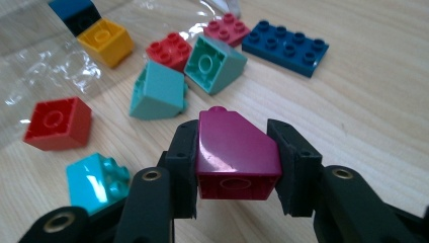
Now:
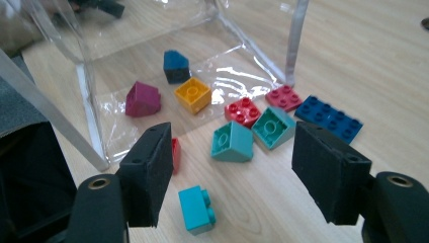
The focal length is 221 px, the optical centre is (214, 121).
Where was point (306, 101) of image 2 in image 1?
[254, 29]
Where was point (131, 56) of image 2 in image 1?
[33, 11]
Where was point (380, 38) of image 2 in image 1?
out of view
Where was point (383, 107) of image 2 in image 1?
[353, 24]
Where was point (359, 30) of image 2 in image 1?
out of view
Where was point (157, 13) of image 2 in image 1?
out of view
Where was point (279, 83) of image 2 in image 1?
[222, 15]
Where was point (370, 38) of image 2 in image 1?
out of view
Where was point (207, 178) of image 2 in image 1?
[128, 145]
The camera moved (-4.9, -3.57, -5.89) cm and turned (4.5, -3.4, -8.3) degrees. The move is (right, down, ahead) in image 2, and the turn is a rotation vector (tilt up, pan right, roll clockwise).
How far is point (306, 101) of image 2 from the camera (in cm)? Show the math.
Same point in image 1: (254, 29)
Lens distortion: small
Corrected for the turn = (254, 29) rotated by (-4.5, 3.4, 8.3) degrees = (278, 55)
Shift in y = 55 - 101 = -46 px
Pixels from centre = 55 - 121 = -66 px
Depth = (focal length * move down - pixels from centre * move ahead) / shift = (221 * (-3.57) - (-66) * (-5.89)) / (-46) = (-788.97 - 388.74) / (-46) = -1177.71 / (-46) = 25.6 cm
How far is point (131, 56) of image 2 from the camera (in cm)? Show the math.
Same point in image 1: (33, 11)
Lens distortion: small
Corrected for the turn = (33, 11) rotated by (-4.5, 3.4, 8.3) degrees = (75, 14)
Shift in x = 75 - 131 = -56 px
Pixels from centre = 75 - 214 = -139 px
Depth = (focal length * move right - pixels from centre * move ahead) / shift = (221 * (-4.9) - (-139) * (-5.89)) / (-56) = (-1082.9 - 818.71) / (-56) = -1901.61 / (-56) = 34.0 cm
